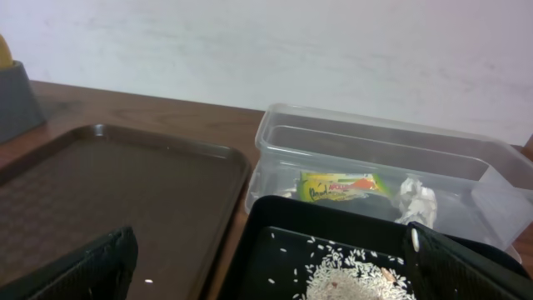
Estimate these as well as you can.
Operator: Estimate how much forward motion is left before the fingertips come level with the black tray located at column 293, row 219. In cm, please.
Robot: The fingertips would draw level with the black tray located at column 293, row 219 after a forward move of 17.9 cm.
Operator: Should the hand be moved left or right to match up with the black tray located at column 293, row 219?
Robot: To line up with the black tray located at column 293, row 219, the gripper must shift right.
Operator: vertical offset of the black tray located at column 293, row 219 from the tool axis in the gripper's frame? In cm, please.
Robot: The TCP, moving up or down in the tool frame to center on the black tray located at column 293, row 219, needs to go 13.3 cm down.
